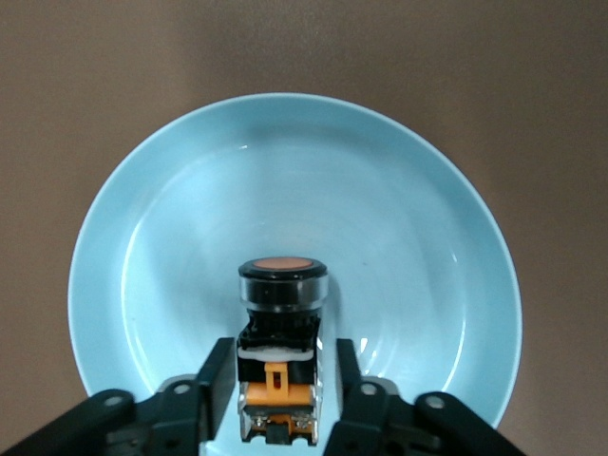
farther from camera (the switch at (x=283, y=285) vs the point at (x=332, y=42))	The point at (x=332, y=42)
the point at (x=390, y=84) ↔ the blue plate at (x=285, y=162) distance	5.5 cm
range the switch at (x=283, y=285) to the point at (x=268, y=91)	8.5 cm
